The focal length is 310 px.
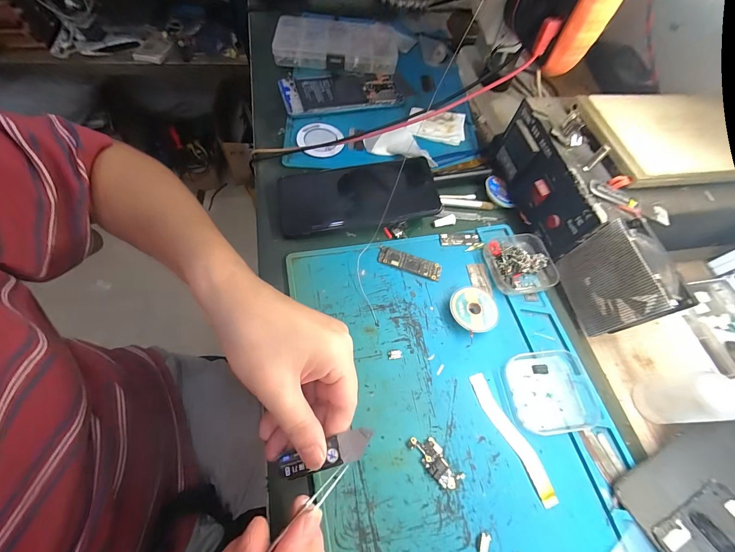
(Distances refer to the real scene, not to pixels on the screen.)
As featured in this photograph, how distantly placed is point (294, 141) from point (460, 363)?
0.323m

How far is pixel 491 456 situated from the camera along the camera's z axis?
9.60 inches

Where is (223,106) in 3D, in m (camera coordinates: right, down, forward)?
(-0.608, -0.714, 1.316)

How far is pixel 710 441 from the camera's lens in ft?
0.818

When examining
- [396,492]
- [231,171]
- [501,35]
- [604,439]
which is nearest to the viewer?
[396,492]

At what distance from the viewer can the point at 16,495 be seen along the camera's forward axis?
0.732ft

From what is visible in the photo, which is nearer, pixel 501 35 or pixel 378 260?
pixel 378 260

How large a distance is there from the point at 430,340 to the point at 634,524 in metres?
0.193

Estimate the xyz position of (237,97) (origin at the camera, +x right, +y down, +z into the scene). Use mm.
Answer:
(-530, -726, 1268)

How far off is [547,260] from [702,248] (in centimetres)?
21.5

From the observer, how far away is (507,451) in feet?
0.808

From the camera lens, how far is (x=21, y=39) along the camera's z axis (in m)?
0.725

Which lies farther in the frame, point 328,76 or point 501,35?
point 328,76

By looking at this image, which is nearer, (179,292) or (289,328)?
(289,328)

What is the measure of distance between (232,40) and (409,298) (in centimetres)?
92.9

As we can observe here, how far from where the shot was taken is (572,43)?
240mm

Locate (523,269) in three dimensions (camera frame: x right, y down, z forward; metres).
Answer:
(0.154, -0.007, 0.308)

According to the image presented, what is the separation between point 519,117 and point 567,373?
0.864 feet

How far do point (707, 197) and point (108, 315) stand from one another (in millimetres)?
1374

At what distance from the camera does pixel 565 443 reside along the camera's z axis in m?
0.251

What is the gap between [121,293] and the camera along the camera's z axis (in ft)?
3.366

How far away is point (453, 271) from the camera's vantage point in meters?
0.322

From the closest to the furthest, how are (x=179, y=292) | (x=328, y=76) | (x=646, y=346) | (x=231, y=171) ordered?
(x=646, y=346)
(x=328, y=76)
(x=179, y=292)
(x=231, y=171)
